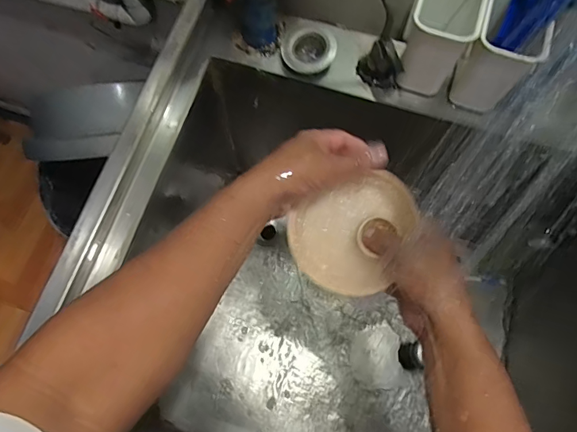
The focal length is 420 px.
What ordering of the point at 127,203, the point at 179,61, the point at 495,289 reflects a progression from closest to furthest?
the point at 127,203
the point at 179,61
the point at 495,289

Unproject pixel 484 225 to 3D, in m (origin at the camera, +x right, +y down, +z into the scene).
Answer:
(0.277, 0.013, 0.598)

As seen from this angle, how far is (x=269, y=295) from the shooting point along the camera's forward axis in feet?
2.831

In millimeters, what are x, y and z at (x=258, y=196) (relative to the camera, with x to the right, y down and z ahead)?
(-26, -17, 363)

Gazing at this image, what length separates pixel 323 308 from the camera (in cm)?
86.0

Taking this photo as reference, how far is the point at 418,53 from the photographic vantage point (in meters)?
0.500

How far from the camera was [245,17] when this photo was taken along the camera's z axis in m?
0.537

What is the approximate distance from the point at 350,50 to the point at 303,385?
60.0cm

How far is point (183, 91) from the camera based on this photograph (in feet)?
1.823

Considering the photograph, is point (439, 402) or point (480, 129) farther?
point (480, 129)

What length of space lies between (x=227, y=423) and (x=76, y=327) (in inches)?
23.23

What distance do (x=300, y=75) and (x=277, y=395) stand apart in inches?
22.94

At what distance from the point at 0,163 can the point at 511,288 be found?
67.16 inches

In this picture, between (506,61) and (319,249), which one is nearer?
(319,249)

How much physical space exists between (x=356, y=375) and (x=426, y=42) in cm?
60.5

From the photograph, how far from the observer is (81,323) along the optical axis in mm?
289

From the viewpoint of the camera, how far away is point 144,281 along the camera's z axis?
12.25 inches

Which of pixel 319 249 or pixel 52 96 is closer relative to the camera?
pixel 319 249

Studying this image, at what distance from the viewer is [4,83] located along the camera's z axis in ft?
4.591

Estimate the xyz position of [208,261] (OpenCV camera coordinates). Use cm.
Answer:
(-6.4, 3.6, 33.5)

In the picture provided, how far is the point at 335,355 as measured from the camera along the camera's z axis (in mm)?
829

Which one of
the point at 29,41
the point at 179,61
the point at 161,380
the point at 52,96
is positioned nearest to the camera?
the point at 161,380

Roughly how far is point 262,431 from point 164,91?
623 millimetres
